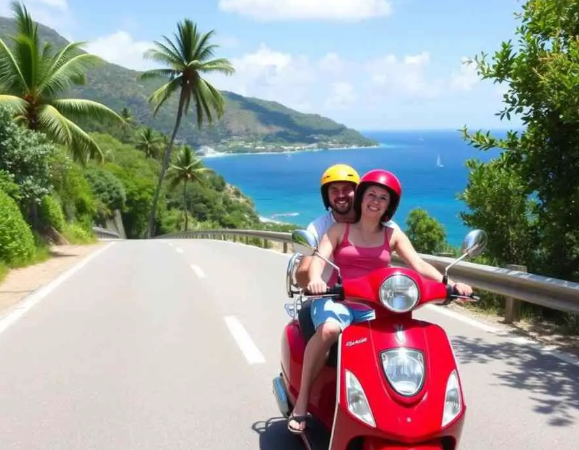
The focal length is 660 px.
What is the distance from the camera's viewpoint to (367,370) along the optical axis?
308 centimetres

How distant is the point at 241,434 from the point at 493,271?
4.39 m

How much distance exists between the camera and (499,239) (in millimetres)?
10410

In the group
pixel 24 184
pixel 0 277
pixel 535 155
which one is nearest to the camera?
pixel 535 155

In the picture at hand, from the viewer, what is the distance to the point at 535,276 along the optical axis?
7066 mm

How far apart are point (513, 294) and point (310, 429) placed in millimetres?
4417

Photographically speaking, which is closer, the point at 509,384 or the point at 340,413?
the point at 340,413

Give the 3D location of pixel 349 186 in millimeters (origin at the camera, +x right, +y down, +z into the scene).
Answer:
(402, -257, 4399)

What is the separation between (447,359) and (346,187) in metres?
1.59

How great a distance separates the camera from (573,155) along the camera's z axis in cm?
738

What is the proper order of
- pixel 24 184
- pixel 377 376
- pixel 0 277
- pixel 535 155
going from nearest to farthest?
pixel 377 376 → pixel 535 155 → pixel 0 277 → pixel 24 184

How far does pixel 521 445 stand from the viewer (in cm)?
426

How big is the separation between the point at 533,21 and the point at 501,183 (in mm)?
3073

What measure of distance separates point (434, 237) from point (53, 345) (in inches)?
1184

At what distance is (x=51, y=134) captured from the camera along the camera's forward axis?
21.0 m

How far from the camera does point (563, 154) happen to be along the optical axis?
7.59m

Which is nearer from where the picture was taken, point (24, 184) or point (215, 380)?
point (215, 380)

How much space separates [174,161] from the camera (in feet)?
206

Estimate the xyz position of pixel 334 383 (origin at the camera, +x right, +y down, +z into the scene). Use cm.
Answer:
(25, 86, 357)

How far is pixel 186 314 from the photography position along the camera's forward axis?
359 inches

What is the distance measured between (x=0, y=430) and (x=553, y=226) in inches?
255

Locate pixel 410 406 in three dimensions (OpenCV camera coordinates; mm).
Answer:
(551, 827, 2974)

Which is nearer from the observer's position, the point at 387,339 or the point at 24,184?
the point at 387,339
